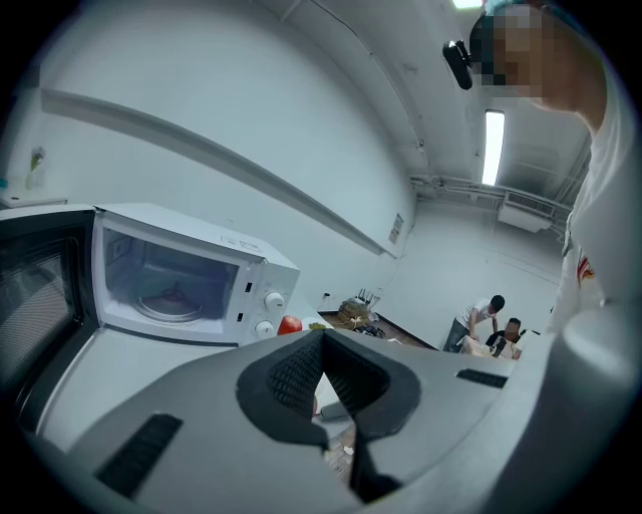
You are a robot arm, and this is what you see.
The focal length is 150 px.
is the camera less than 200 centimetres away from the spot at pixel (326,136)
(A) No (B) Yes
B
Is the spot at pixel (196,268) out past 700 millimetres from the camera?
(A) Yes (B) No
B
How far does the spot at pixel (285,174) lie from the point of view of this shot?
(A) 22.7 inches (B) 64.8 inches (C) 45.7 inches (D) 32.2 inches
C
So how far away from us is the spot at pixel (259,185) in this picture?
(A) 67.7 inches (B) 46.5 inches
B
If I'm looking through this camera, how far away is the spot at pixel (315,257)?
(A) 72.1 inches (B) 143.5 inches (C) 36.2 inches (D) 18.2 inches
A
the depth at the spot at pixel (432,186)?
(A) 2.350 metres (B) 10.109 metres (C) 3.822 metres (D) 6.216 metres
A
